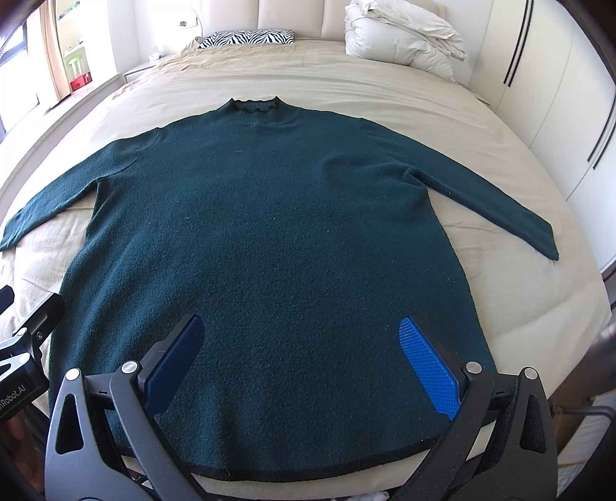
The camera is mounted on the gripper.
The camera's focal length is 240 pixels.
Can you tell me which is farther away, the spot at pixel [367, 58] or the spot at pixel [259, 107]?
The spot at pixel [367, 58].
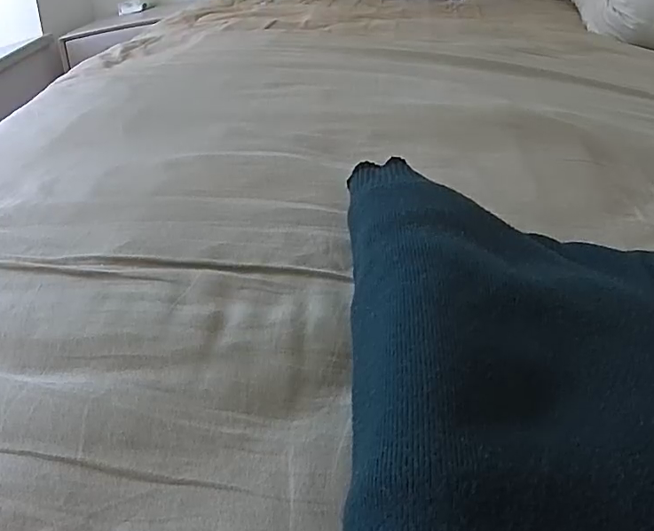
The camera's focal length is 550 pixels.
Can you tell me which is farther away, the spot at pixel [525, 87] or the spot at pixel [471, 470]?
The spot at pixel [525, 87].
